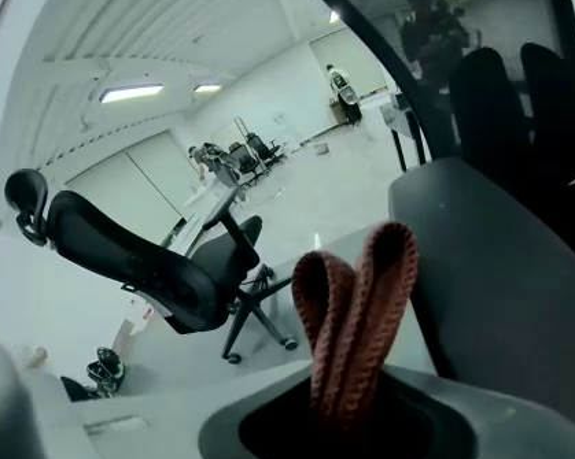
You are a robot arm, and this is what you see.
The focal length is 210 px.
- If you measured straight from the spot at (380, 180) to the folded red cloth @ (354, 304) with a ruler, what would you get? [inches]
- They're about 94.6 in apart.
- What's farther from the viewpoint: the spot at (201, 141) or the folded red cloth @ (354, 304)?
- The farther one is the spot at (201, 141).
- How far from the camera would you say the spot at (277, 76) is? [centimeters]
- Its depth is about 505.8 cm.
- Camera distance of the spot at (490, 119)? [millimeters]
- I'd say 219 mm.
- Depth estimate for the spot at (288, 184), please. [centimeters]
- Depth: 382.1 cm.
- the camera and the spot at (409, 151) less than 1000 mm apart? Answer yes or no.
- No.
